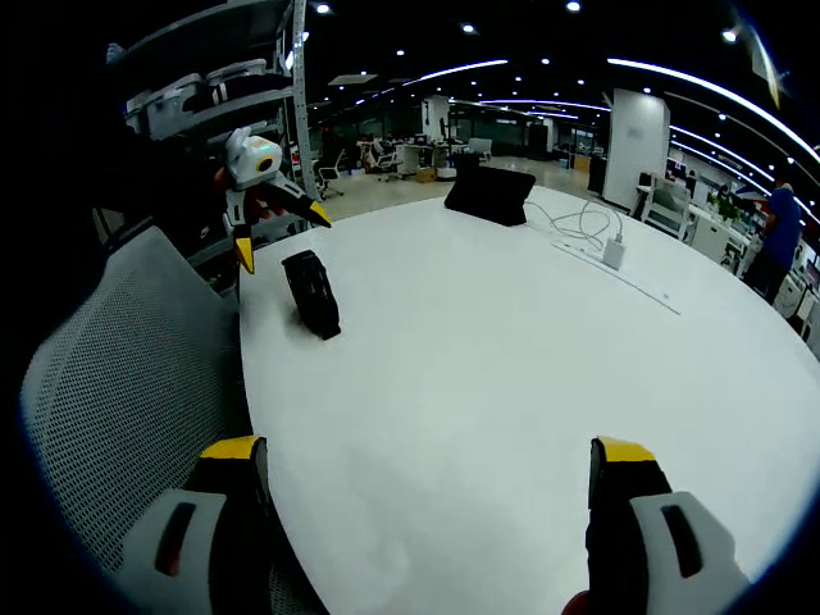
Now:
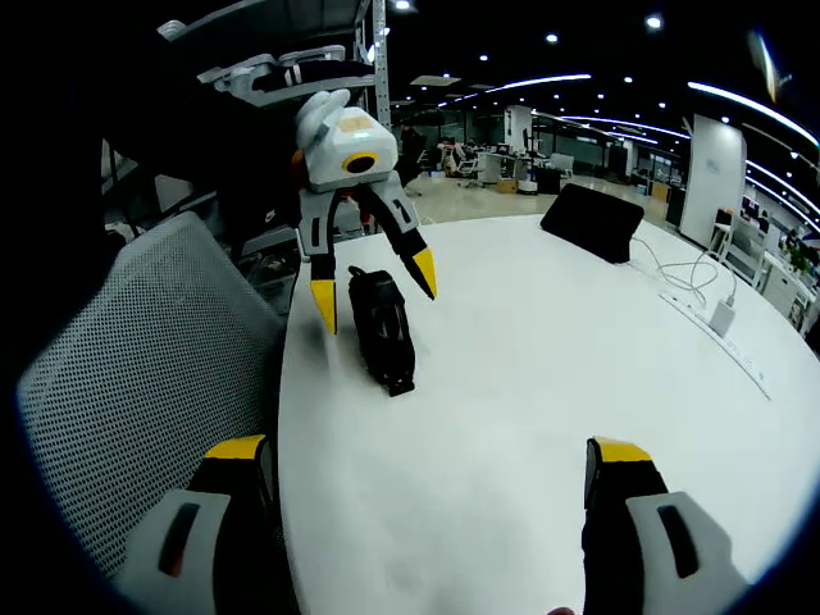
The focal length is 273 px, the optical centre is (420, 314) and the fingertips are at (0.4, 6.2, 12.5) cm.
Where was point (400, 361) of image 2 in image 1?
[327, 315]
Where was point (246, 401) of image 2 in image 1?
[217, 398]
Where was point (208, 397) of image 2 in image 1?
[186, 397]
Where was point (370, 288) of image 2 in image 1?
[299, 262]
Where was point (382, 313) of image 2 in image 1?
[309, 273]
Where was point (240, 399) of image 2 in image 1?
[212, 396]
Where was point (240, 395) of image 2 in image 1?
[212, 393]
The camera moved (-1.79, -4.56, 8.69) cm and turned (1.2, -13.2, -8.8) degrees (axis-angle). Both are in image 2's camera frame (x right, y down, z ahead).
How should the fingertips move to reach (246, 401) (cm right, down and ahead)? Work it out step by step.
Same point in image 1: (217, 398)
Lens distortion: too large to triangulate
Estimated depth ≈ 21.2 cm
Right of the camera ≈ -16.5 cm
Down from the camera ≈ 8.3 cm
From the fingertips = (right, down, depth) - fingertips = (-16.5, 8.3, 21.2) - (0.4, 6.2, 12.5) = (-16.9, 2.1, 8.7) cm
If I closed now, would that point be between the fingertips? no
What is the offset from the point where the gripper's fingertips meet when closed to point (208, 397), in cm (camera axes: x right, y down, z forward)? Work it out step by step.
Same point in image 1: (186, 397)
Lens distortion: too large to triangulate
Estimated depth ≈ 16.8 cm
Right of the camera ≈ -17.6 cm
Down from the camera ≈ 6.9 cm
From the fingertips = (right, down, depth) - fingertips = (-17.6, 6.9, 16.8) - (0.4, 6.2, 12.5) = (-18.0, 0.7, 4.3) cm
If I closed now, would that point be between the fingertips? no
